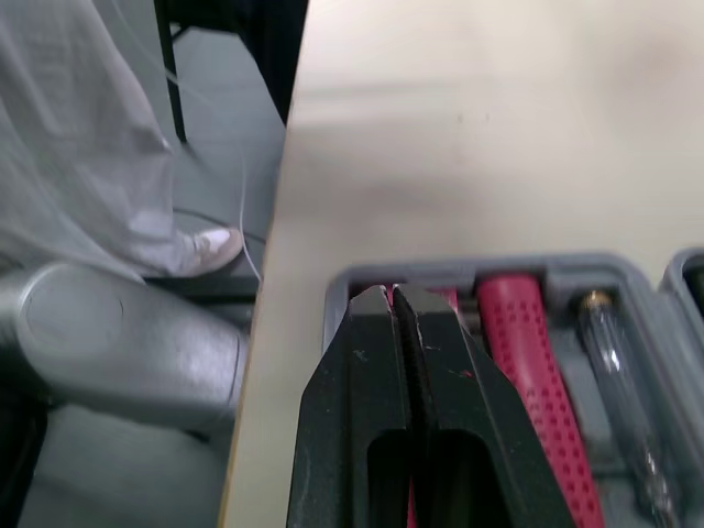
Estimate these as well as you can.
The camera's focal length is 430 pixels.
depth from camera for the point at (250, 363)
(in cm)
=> 17 centimeters.
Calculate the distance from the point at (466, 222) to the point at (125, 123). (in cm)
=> 70 centimeters.
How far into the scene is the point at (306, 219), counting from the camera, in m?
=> 0.21 meters.
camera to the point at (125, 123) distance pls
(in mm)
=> 710 millimeters.
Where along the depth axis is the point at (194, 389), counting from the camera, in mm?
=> 314 millimeters.
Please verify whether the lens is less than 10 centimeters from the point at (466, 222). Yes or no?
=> No.
